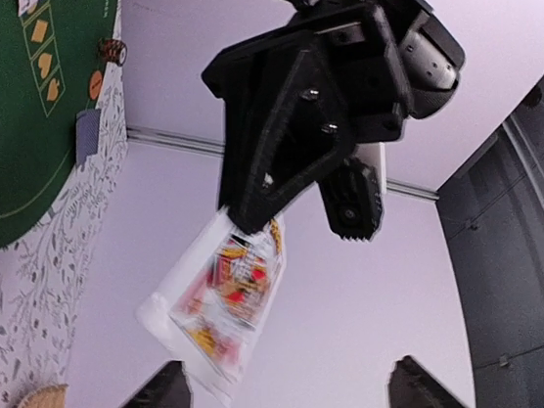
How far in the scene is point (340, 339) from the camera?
0.685 meters

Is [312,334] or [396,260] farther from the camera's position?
[396,260]

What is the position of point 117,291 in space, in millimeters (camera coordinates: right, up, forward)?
(-317, -177, 621)

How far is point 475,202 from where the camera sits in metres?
2.992

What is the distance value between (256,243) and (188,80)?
2.185ft

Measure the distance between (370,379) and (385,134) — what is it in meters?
0.663

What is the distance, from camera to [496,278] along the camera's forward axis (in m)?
2.527

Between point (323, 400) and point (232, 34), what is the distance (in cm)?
77.0

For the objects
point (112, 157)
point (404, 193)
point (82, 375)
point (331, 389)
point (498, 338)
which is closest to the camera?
point (82, 375)

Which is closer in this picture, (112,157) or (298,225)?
(112,157)

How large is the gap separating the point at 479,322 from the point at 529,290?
63.9 centimetres

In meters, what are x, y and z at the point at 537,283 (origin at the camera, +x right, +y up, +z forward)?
(2.160, -0.647, 2.066)

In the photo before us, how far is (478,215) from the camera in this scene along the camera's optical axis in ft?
9.533

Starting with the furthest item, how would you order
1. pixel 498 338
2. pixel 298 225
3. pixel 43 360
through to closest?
pixel 498 338 → pixel 298 225 → pixel 43 360

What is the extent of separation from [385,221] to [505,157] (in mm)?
2649

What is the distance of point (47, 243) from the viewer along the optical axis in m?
0.416

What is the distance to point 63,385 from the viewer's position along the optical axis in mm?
409

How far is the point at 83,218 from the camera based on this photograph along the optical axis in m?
0.559

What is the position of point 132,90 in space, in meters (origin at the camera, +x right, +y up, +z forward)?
(-0.336, 0.271, 0.724)

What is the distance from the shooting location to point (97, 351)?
54.2cm

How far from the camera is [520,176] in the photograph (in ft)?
8.003

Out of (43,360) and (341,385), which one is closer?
(43,360)

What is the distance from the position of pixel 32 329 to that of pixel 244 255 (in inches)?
17.40
